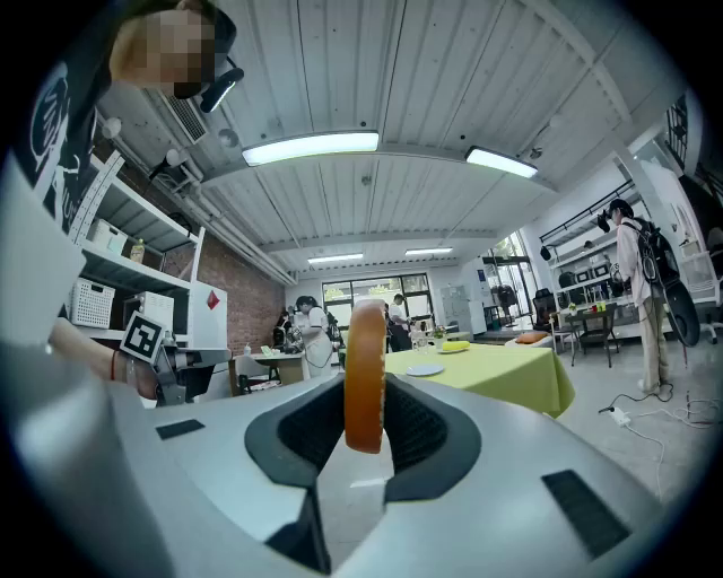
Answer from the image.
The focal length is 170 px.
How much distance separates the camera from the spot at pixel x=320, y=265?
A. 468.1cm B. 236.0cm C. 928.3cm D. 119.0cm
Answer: A. 468.1cm
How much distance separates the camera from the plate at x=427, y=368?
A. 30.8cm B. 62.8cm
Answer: B. 62.8cm
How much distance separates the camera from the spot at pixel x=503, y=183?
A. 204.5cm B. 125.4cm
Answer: A. 204.5cm
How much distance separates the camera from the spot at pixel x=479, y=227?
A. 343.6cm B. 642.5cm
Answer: A. 343.6cm
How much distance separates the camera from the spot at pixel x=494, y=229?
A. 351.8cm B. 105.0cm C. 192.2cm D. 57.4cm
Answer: A. 351.8cm
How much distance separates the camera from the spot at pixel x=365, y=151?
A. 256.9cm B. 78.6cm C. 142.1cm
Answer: C. 142.1cm
